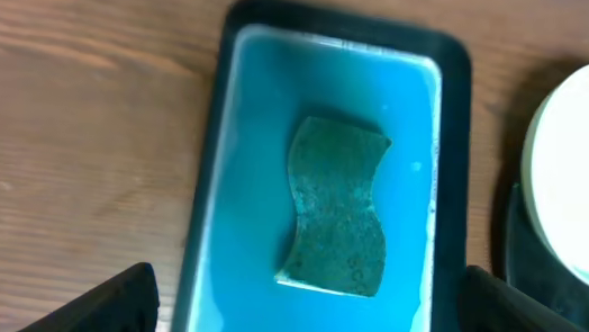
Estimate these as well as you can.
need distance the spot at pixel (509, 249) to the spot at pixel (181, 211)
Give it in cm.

Approx. 25.3 cm.

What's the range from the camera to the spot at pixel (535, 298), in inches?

Approx. 11.2 in.

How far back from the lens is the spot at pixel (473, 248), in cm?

Approx. 28.9 cm.

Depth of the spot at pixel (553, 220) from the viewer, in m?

Approx. 0.281 m.

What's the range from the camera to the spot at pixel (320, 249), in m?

Approx. 0.249 m.

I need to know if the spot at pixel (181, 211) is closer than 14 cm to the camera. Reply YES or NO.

NO.

